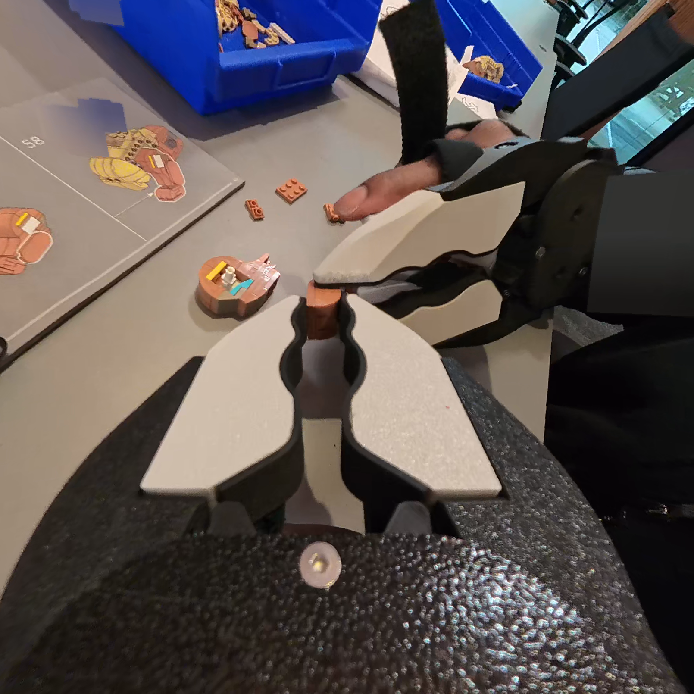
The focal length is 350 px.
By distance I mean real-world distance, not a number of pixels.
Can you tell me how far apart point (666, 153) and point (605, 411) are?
2.432ft

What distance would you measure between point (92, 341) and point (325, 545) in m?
0.173

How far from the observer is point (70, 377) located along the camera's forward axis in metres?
0.157

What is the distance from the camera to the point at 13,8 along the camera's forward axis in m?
0.226

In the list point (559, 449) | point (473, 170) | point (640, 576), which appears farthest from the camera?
point (559, 449)

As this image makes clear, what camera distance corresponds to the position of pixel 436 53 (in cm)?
14.4

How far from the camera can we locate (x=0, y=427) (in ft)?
0.455

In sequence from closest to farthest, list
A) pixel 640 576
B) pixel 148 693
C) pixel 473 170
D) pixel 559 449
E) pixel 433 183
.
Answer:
pixel 148 693
pixel 473 170
pixel 433 183
pixel 640 576
pixel 559 449

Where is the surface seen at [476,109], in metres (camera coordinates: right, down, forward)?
(0.209, -0.390, 0.561)

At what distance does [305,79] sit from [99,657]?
1.258ft

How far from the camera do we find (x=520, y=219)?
15.5 centimetres

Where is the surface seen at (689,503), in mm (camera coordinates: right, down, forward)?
(194, 88, 217)

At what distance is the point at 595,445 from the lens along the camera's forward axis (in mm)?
270

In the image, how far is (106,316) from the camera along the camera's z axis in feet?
0.573

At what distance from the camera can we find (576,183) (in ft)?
0.498

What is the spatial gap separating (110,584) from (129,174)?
244 mm

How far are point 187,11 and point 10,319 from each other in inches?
8.56

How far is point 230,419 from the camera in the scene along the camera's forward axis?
0.075 m

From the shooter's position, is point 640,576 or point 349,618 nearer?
point 349,618

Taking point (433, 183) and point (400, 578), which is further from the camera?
point (433, 183)

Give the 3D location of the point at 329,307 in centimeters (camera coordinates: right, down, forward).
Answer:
(-0.7, -1.5, 12.8)

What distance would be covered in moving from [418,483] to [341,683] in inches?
1.22

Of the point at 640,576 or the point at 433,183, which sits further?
the point at 640,576
